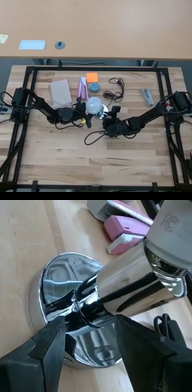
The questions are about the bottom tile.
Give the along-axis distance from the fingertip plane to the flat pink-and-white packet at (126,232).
13.1 centimeters.
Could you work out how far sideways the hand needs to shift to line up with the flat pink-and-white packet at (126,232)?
Right by 5.4 centimeters.
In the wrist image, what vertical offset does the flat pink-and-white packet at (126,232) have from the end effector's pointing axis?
Up by 5.6 centimeters.
